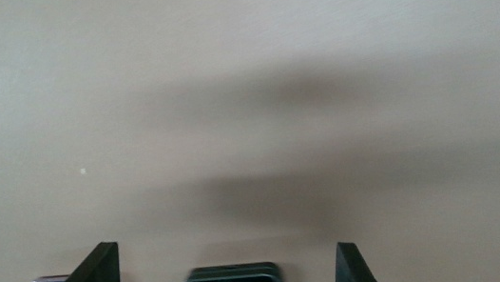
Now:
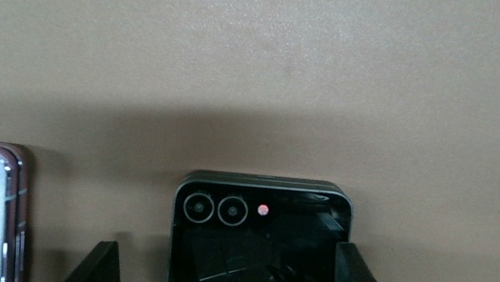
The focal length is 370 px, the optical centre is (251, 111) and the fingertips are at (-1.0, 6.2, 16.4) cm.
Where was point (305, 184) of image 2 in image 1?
[251, 269]
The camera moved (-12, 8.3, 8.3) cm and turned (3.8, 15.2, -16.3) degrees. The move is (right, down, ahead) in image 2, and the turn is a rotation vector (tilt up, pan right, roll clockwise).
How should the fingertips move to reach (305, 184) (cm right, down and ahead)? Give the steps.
Same point in image 1: (251, 269)
Lens distortion: small
With the camera's turn undone = (251, 269) rotated by (-3.8, -15.2, 16.3) degrees = (97, 287)
Parallax in x = 97 - 305 = -208 px
Pixels from centre = 97 - 251 = -154 px
Depth = (focal length * move right - pixels from centre * move ahead) / parallax = (370 * (-12) - (-154) * 8.3) / (-208) = (-4440 - (-1278.2)) / (-208) = -3161.8 / (-208) = 15.2 cm
Right of the camera = (x - centre x) * depth / focal length = (305 - 251) * 15.2 / 370 = 2.2 cm
Down from the camera = (y - centre y) * depth / focal length = (184 - 111) * 15.2 / 370 = 3.0 cm
From the fingertips = (right, down, depth) - fingertips = (2.2, 3.0, 15.2) - (-1.0, 6.2, 16.4) = (3.2, -3.2, -1.2) cm
Is that point where the fingertips would close? no
